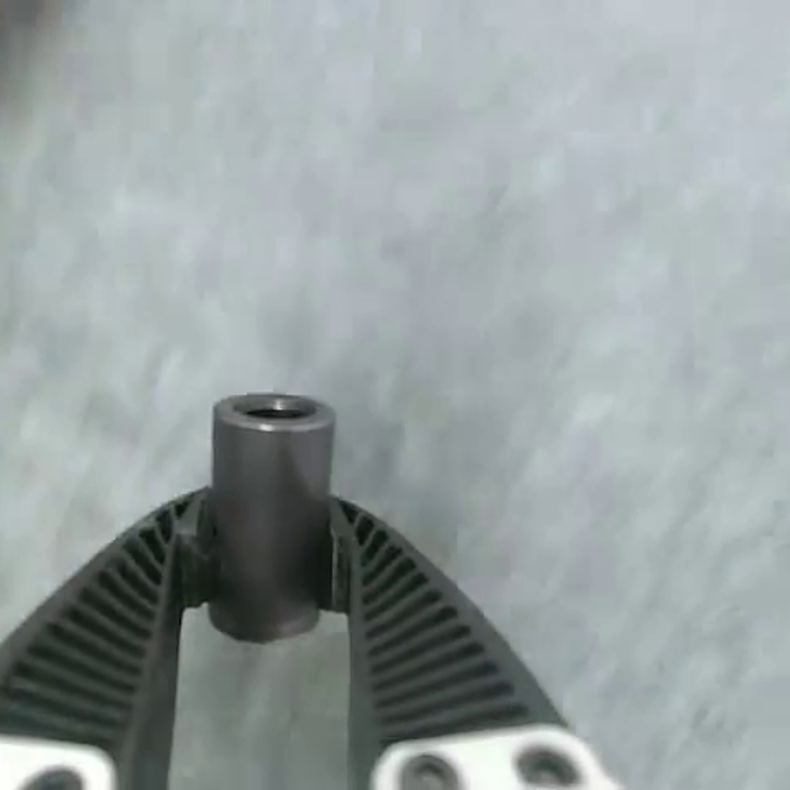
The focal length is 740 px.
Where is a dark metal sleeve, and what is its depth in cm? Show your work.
Position in the image: (270, 469)
Endpoints: (266, 641), (274, 394)
Size in pixels = √((274 − 266)² + (641 − 394)²) = 247 px
True size ≈ 4.0 cm
Depth = focal length × true size / size in pixels = 740 × 4.0 / 247 = 12.0 cm
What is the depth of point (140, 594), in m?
0.101
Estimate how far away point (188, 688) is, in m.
0.161
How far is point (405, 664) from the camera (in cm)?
9.0
